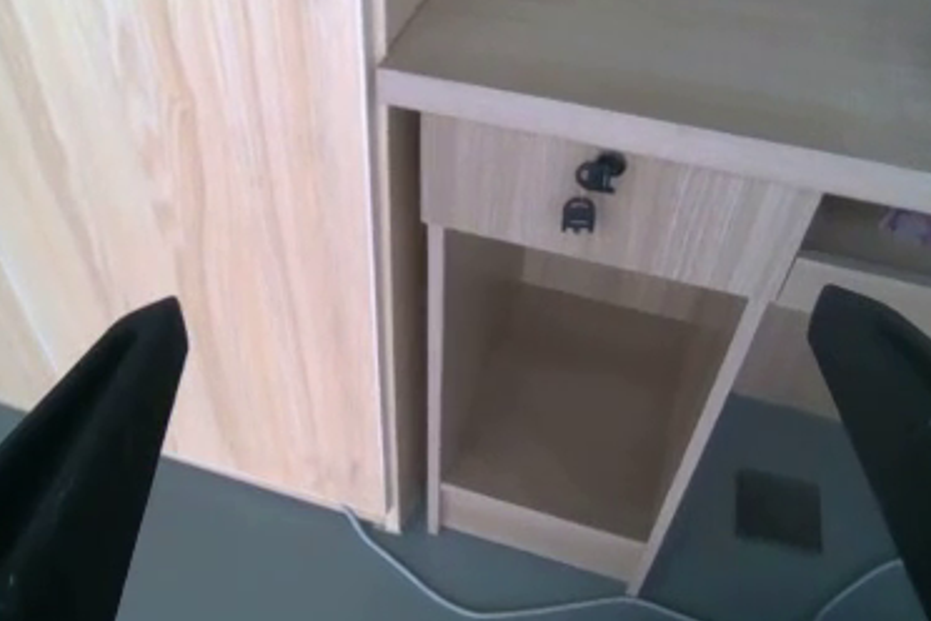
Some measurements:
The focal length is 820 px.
> How much distance separates the camera from the keyed drawer @ <681, 224>?
23.2 inches.
> What is the longest measurement of the keyed drawer @ <681, 224>?
10.9 inches.
